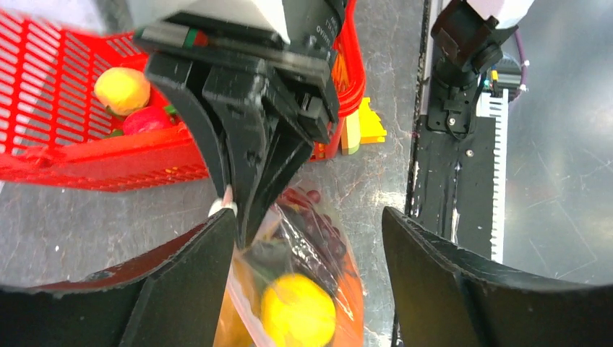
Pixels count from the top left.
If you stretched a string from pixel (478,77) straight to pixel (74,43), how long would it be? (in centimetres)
63.9 centimetres
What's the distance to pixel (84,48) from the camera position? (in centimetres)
50.7 centimetres
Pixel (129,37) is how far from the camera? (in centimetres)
53.1 centimetres
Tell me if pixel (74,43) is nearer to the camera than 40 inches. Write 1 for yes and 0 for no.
1
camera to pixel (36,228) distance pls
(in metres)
0.530 metres
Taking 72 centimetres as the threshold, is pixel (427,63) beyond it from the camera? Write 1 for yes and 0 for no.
0
